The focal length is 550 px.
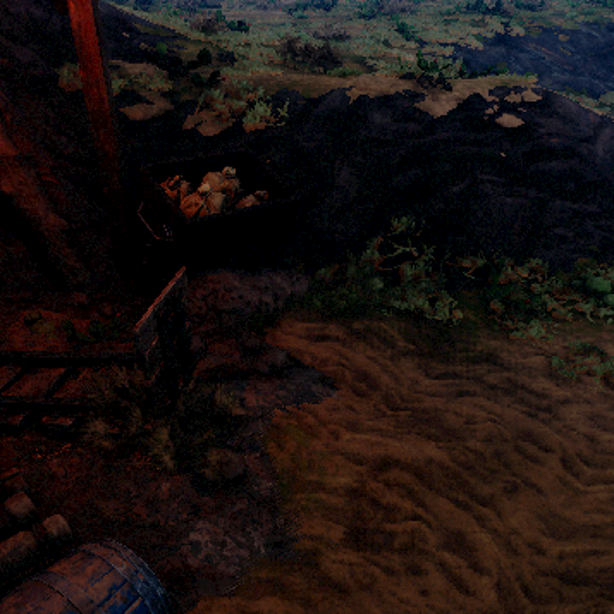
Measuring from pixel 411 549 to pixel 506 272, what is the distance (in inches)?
178

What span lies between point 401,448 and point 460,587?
3.66 feet

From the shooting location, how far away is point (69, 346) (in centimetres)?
496

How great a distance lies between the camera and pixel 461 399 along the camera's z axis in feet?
16.4

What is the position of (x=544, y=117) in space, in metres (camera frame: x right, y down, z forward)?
(3.42, -2.76, 9.04)

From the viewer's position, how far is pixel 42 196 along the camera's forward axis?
5.77 meters

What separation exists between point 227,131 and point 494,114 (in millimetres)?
3909

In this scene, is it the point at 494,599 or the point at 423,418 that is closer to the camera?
the point at 494,599

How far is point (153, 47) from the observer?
10488 mm

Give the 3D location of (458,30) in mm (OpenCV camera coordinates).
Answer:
(4733, -8965, 19672)

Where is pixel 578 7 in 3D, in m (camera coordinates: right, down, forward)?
(11.42, -12.81, 26.94)

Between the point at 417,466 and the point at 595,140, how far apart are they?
706cm

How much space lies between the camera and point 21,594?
6.72 ft

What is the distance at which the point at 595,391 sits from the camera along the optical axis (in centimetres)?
516

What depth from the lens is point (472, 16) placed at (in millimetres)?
22412

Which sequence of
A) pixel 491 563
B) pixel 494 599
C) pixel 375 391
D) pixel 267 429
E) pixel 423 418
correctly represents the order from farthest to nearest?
1. pixel 375 391
2. pixel 423 418
3. pixel 267 429
4. pixel 491 563
5. pixel 494 599

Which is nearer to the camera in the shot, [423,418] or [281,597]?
[281,597]

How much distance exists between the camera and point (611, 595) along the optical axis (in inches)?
126

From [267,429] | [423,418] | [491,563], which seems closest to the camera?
[491,563]

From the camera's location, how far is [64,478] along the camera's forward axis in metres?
3.35

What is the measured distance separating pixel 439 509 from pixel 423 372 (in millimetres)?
1881

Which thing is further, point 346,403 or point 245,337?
point 245,337

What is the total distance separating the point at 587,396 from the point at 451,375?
1082mm
